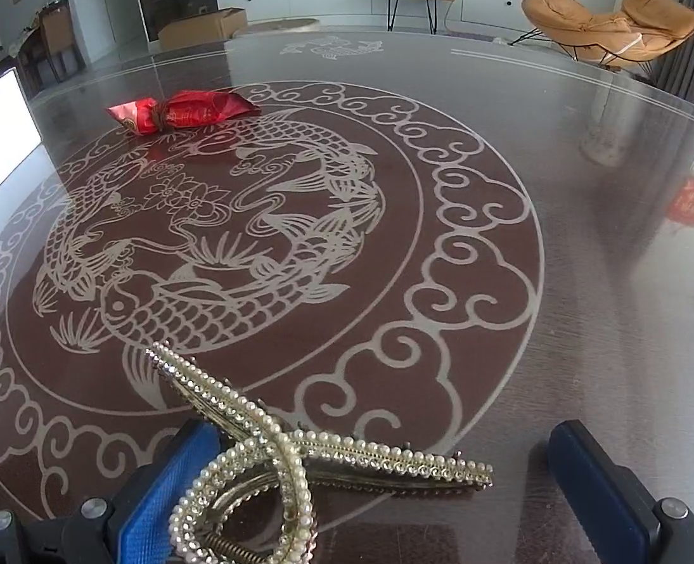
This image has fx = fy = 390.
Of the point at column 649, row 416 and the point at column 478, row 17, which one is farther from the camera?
That would be the point at column 478, row 17.
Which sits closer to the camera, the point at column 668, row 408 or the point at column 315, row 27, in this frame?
The point at column 668, row 408 is in front.
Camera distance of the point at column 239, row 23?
I'd estimate 2.37m.
